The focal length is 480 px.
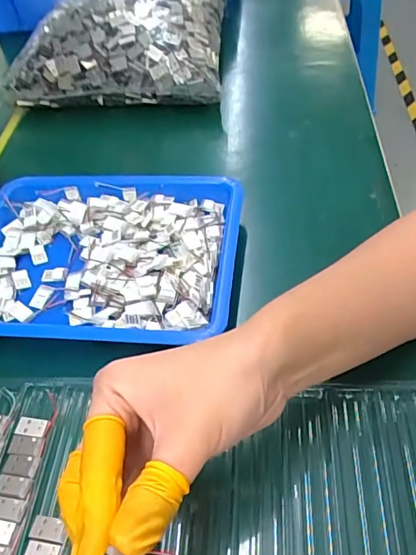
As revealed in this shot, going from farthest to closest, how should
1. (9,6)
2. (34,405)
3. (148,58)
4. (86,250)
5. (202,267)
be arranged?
1. (9,6)
2. (148,58)
3. (86,250)
4. (202,267)
5. (34,405)

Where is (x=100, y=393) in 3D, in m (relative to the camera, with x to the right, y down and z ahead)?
(-0.047, 0.050, 0.207)

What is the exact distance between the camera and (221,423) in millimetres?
197

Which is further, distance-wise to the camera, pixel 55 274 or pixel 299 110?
pixel 299 110

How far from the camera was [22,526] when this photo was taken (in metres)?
0.257

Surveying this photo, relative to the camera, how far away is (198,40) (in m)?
0.523

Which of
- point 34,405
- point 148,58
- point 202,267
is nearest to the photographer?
point 34,405

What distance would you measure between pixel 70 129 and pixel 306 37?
1.044 feet

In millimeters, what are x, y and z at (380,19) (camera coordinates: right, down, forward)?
(716, -1061, 2077)

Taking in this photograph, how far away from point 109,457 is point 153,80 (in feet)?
1.390

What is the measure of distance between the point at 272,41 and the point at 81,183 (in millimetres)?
378

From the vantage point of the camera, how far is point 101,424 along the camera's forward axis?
0.651ft

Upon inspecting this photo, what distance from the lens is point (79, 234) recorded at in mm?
408

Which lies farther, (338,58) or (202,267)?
(338,58)

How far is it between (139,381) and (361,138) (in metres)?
0.376

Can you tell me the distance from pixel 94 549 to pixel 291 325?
0.128 meters

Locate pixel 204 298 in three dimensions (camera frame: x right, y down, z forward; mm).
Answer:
(-2, 15, 340)

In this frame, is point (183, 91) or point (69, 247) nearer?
point (69, 247)

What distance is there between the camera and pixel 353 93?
0.526 m

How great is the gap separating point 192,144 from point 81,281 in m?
0.250

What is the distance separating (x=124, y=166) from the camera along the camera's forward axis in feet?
1.967

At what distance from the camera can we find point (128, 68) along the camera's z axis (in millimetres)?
515

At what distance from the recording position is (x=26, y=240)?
40.8 centimetres
